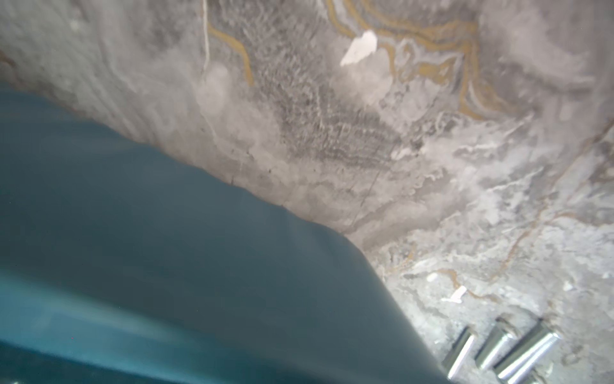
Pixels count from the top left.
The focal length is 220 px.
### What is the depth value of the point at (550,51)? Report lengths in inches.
2.9 inches

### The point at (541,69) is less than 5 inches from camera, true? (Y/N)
Y

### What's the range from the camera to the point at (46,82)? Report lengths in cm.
7.1 centimeters

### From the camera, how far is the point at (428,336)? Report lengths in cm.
12.1 centimeters

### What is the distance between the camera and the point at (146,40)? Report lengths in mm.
68 millimeters

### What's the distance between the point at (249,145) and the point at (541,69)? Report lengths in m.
0.108 meters

